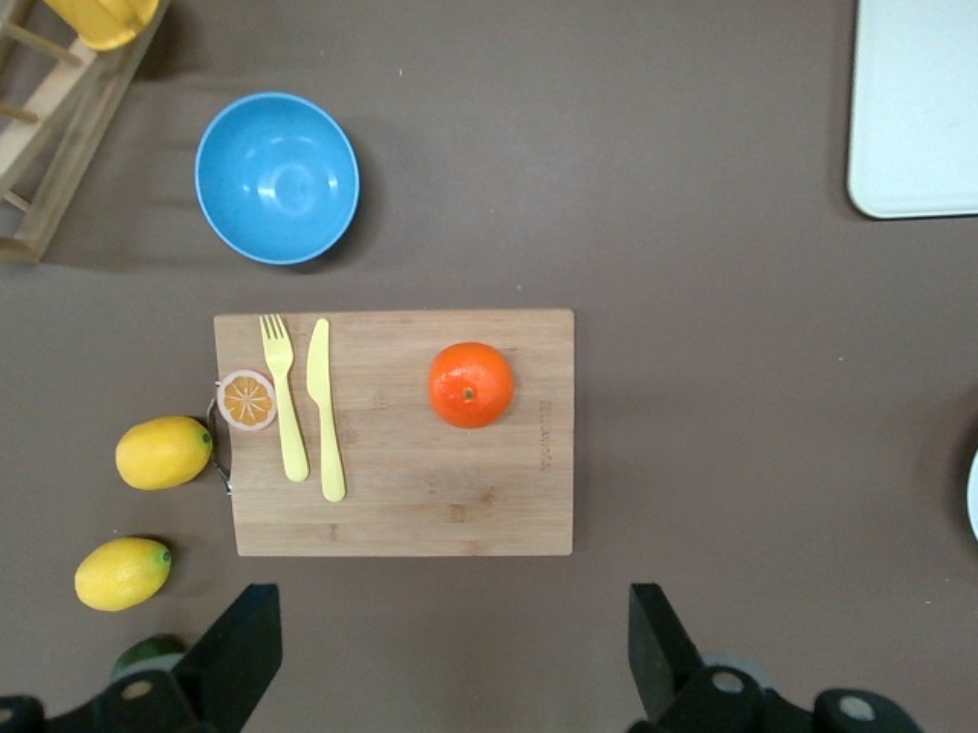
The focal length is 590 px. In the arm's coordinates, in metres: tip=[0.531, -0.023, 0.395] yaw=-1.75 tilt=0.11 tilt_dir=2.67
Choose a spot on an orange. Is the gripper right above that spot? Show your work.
Orange: at (469, 377)
Spot straight below the gripper: (494, 368)
Offset right in the image ≈ -0.020 m
Offset up in the image ≈ -0.008 m
Image right, in the arm's axes = (cos(yaw), sin(yaw)) = (cos(-1.75), sin(-1.75)) = (-0.178, -0.984)
Image up, in the arm's axes = (-sin(yaw), cos(yaw)) = (0.984, -0.178)
Move = offset right × image right + offset up × image up = -0.020 × (-0.178, -0.984) + (-0.008) × (0.984, -0.178) = (-0.004, 0.021) m
Target = tip + move = (0.531, -0.023) + (-0.004, 0.021) = (0.527, -0.002) m
Length of the move = √((-0.004)² + 0.021²) = 0.021 m
Lined up (within 0.02 m)? 0.021 ≥ 0.02, so no
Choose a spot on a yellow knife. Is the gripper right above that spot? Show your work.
Yellow knife: at (317, 365)
Spot straight below the gripper: (494, 368)
Offset right in the image ≈ -0.165 m
Offset up in the image ≈ -0.004 m
Image right, in the arm's axes = (cos(yaw), sin(yaw)) = (cos(-1.75), sin(-1.75)) = (-0.178, -0.984)
Image up, in the arm's axes = (-sin(yaw), cos(yaw)) = (0.984, -0.178)
Move = offset right × image right + offset up × image up = -0.165 × (-0.178, -0.984) + (-0.004) × (0.984, -0.178) = (0.025, 0.163) m
Target = tip + move = (0.531, -0.023) + (0.025, 0.163) = (0.556, 0.140) m
Length of the move = √(0.025² + 0.163²) = 0.165 m
Lined up (within 0.02 m)? 0.165 ≥ 0.02, so no
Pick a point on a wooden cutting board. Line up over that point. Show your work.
Wooden cutting board: at (436, 487)
Spot straight below the gripper: (494, 368)
Offset right in the image ≈ -0.059 m
Offset up in the image ≈ -0.124 m
Image right, in the arm's axes = (cos(yaw), sin(yaw)) = (cos(-1.75), sin(-1.75)) = (-0.178, -0.984)
Image up, in the arm's axes = (-sin(yaw), cos(yaw)) = (0.984, -0.178)
Move = offset right × image right + offset up × image up = -0.059 × (-0.178, -0.984) + (-0.124) × (0.984, -0.178) = (-0.112, 0.080) m
Target = tip + move = (0.531, -0.023) + (-0.112, 0.080) = (0.419, 0.057) m
Length of the move = √((-0.112)² + 0.080²) = 0.138 m
Lined up before the move (within 0.02 m)? 0.138 ≥ 0.02, so no
